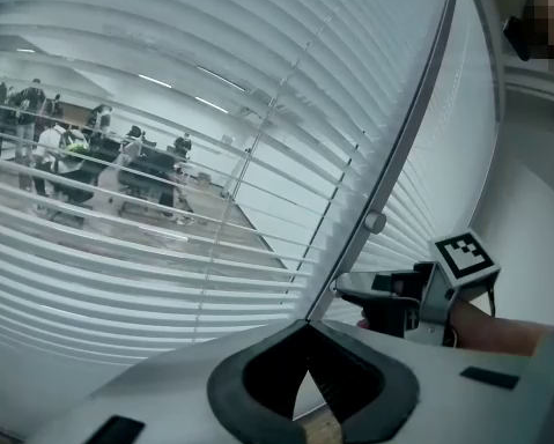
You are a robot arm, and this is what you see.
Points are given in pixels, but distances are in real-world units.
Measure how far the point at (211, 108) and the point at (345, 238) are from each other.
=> 0.244 meters.
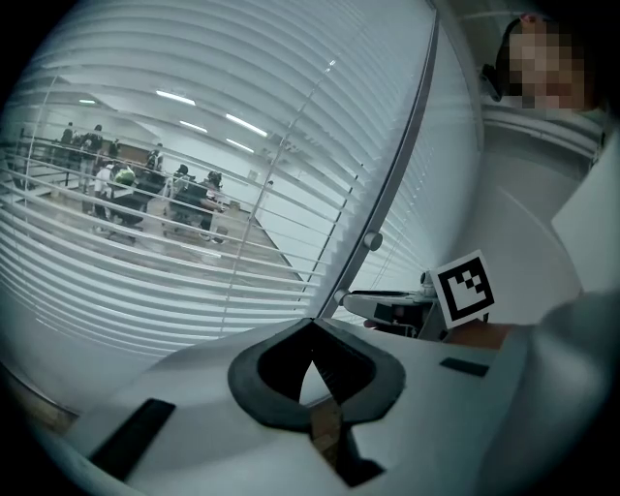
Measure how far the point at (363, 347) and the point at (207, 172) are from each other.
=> 0.216 meters.
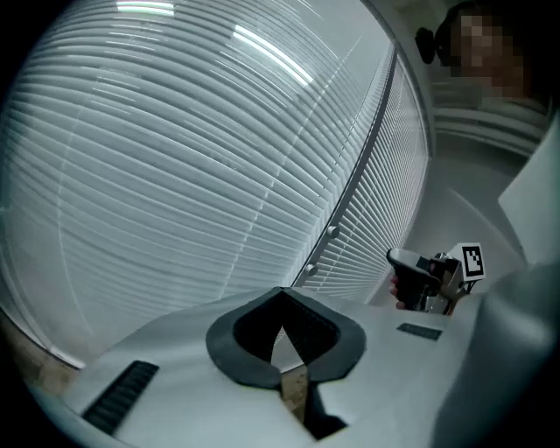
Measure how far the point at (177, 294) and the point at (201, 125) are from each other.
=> 0.307 meters.
